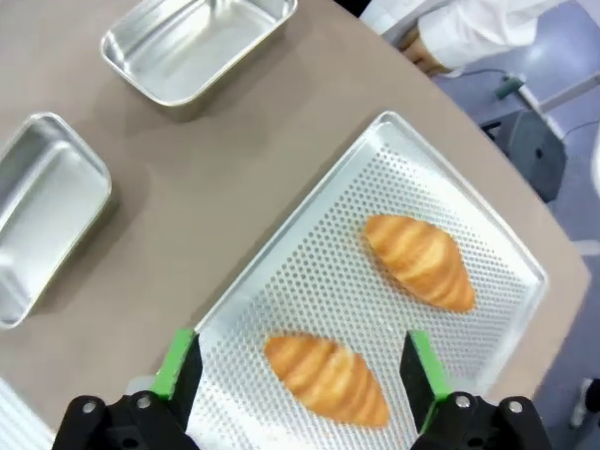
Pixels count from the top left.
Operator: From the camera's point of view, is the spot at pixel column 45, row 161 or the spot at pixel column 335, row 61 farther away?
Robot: spot at pixel column 335, row 61
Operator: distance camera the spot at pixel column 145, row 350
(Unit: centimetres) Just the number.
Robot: 31.5
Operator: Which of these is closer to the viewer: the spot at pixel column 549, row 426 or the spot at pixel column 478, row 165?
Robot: spot at pixel column 478, row 165
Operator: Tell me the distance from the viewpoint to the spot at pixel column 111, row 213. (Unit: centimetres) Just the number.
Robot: 32.3
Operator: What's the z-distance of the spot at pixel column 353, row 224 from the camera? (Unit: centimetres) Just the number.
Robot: 36.2
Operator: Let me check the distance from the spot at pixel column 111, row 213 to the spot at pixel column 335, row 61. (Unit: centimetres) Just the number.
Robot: 29.0
